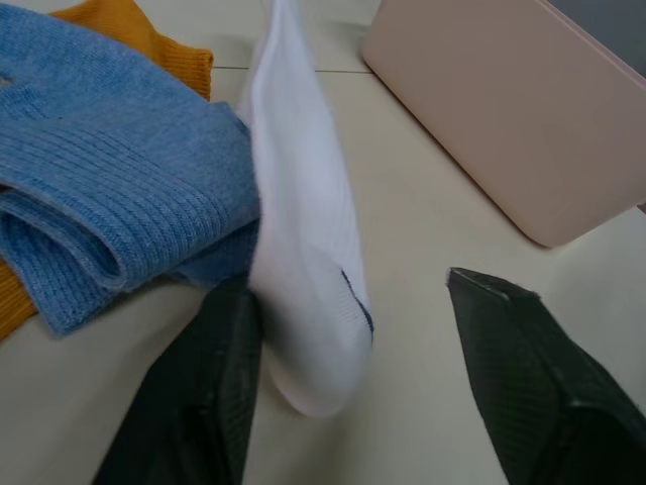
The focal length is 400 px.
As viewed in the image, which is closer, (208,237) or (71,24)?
(208,237)

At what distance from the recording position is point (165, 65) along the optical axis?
16.2cm

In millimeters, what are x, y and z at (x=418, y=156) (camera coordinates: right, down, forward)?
(63, -55, 257)

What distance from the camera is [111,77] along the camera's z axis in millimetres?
133

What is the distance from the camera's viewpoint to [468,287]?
0.085 metres

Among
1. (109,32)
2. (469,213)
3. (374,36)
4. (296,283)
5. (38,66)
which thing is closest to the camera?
(296,283)

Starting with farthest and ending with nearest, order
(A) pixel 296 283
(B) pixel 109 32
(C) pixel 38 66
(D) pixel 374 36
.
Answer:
(D) pixel 374 36 → (B) pixel 109 32 → (C) pixel 38 66 → (A) pixel 296 283

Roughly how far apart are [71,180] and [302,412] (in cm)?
8.0

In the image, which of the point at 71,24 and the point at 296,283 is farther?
the point at 71,24

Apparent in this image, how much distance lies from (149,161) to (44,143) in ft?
0.078

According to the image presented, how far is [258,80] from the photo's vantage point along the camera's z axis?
0.090 m

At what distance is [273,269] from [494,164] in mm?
226

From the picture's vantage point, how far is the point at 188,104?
0.141 metres

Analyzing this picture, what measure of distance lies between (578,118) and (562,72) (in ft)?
0.087

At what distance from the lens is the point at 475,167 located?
265mm

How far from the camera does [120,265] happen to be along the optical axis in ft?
0.281

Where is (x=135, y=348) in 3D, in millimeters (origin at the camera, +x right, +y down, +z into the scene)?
(-47, 27, 102)

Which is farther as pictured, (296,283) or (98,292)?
(98,292)

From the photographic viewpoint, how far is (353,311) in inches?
3.89

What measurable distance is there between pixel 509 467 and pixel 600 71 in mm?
216

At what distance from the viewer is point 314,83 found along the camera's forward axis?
122 mm

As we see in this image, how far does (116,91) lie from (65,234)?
6.5 centimetres

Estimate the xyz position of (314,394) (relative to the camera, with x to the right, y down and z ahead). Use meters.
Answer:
(-0.002, 0.038, 0.101)
